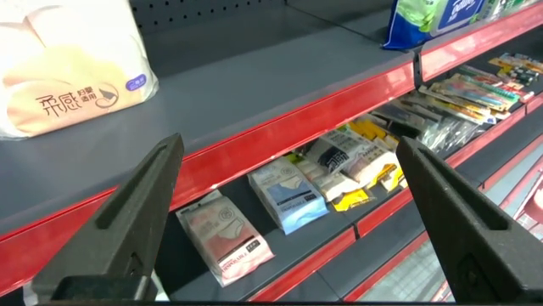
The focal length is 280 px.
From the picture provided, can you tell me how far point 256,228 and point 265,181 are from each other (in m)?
0.120

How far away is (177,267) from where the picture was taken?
1.992ft

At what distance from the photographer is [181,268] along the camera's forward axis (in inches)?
23.83

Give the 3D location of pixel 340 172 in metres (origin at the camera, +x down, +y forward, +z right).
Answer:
(0.037, 0.724, 0.189)

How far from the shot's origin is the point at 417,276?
1.036m

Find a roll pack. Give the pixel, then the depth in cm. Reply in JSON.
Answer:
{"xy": [69, 69], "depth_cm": 25.6}

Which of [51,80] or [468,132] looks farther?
[468,132]

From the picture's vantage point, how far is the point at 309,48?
0.396 metres

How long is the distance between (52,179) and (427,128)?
87.6 centimetres

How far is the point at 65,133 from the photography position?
0.917ft

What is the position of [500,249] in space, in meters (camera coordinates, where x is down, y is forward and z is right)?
(0.023, 0.071, 0.060)

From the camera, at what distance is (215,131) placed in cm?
26.5

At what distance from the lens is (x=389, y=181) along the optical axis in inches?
28.54

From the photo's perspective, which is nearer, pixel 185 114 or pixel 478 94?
pixel 185 114

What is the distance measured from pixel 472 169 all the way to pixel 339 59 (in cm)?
116.2

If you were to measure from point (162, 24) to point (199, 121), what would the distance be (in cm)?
29.4

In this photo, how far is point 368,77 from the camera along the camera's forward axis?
341 mm

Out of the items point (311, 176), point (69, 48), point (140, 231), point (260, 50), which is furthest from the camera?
point (311, 176)
